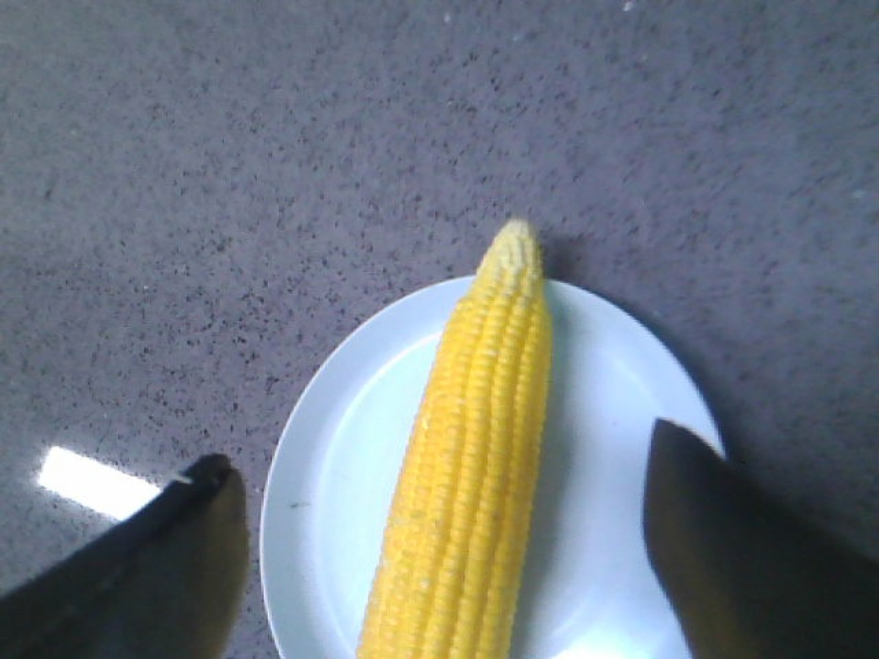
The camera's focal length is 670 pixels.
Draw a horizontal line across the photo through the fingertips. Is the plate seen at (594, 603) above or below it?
Below.

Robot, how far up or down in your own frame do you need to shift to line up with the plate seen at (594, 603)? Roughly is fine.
Down 10 cm.

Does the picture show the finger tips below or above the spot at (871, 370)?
Below.

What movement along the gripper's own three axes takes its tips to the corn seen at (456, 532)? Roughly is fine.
Right 0 cm, then down 7 cm, then forward 8 cm.

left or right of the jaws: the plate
Right.

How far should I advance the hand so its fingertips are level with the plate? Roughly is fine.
About 9 cm.

